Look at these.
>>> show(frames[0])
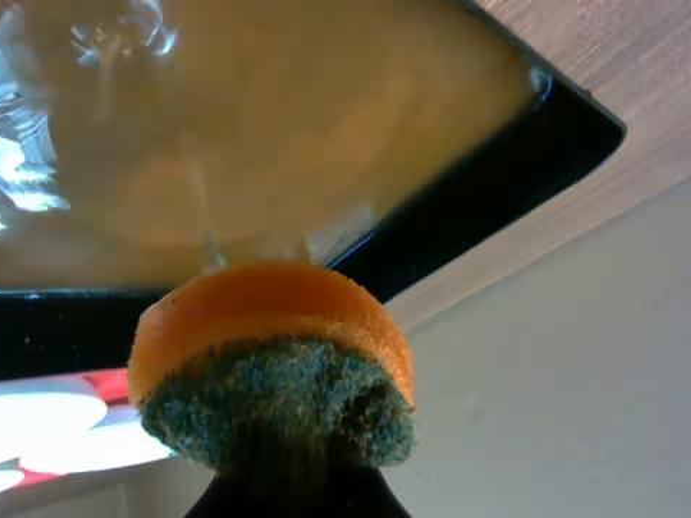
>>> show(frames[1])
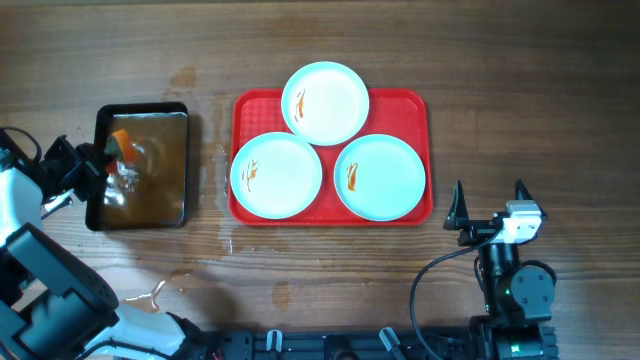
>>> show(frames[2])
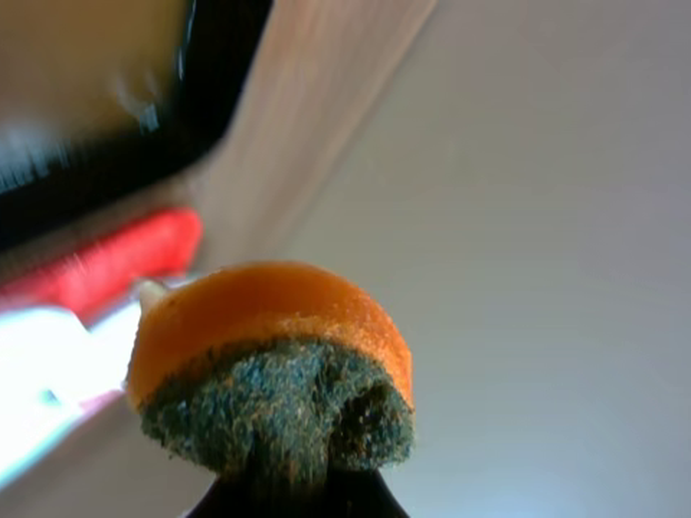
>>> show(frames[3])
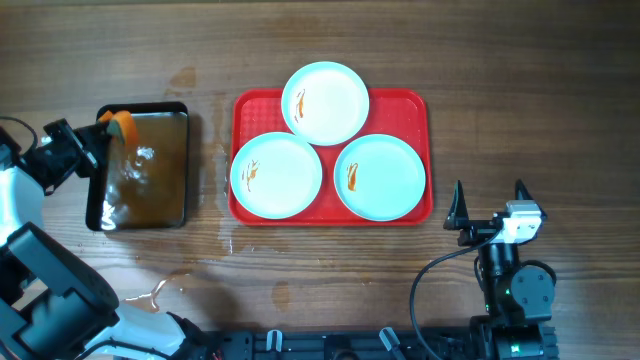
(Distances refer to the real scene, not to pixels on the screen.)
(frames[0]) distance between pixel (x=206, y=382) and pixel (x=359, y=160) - 13.5 centimeters
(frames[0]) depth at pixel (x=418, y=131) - 18.6 centimeters
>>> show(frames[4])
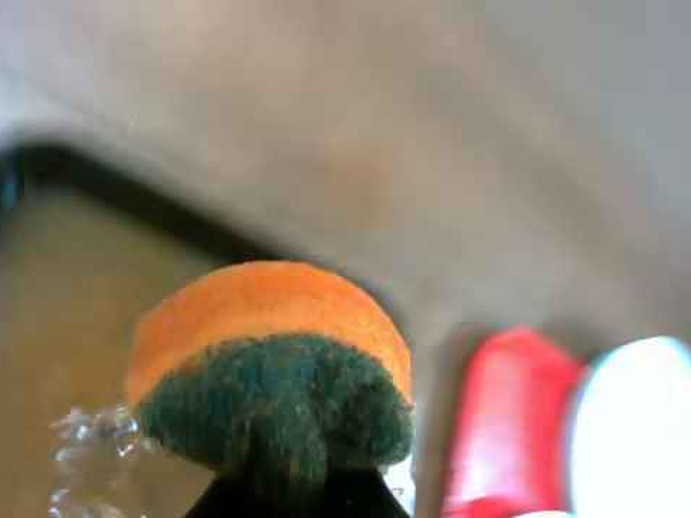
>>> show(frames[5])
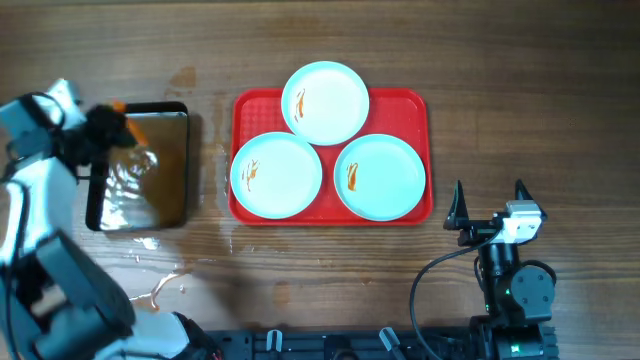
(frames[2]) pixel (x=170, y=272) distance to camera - 41.5 centimeters
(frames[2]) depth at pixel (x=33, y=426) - 49.5 centimeters
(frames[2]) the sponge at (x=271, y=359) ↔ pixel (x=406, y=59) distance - 43.9 centimeters
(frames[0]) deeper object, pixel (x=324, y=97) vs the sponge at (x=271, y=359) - Pixel (x=324, y=97)
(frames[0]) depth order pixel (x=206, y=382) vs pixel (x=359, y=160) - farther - Pixel (x=359, y=160)
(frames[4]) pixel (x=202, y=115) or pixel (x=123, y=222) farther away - Pixel (x=202, y=115)
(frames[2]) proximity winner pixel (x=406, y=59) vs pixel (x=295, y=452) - Pixel (x=295, y=452)
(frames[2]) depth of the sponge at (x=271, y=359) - 6.9 centimeters
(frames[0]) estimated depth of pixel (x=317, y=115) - 15.6 centimeters
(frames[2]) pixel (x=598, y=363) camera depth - 48.2 centimeters
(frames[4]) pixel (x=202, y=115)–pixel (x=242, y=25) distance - 6.3 centimeters
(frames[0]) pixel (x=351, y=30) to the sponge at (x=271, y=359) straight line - 9.9 centimeters
